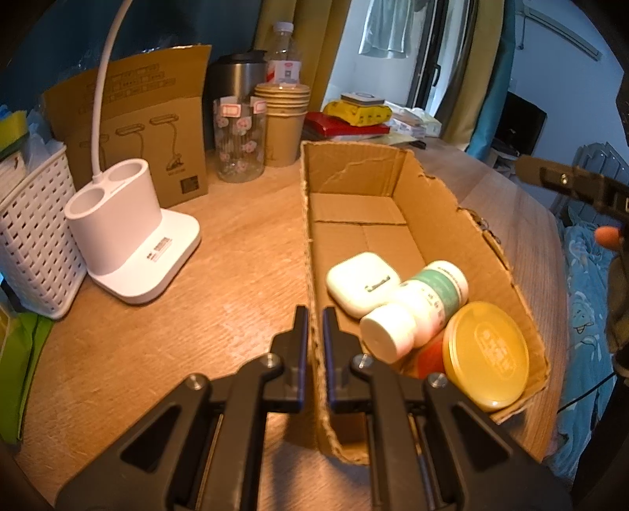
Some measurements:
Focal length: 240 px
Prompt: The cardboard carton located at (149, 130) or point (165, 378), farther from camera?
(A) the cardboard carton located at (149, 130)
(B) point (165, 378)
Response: (A)

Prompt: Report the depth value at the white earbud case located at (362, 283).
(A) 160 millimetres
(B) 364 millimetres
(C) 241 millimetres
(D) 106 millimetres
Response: (A)

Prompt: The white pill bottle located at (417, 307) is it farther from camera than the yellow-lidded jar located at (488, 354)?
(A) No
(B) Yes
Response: (B)

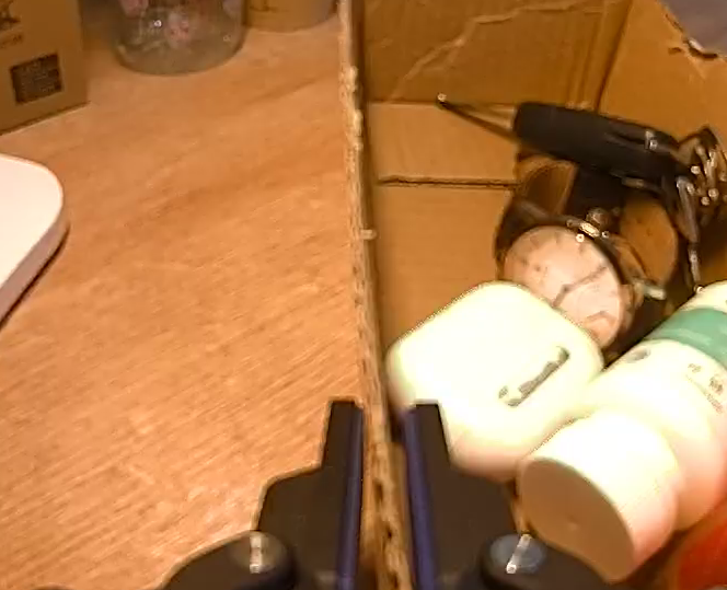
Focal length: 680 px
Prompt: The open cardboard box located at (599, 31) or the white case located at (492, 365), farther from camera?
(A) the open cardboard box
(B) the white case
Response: (A)

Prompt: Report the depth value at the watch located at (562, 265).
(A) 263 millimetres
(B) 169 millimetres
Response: (B)

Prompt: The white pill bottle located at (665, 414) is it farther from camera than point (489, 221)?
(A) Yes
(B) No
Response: (B)

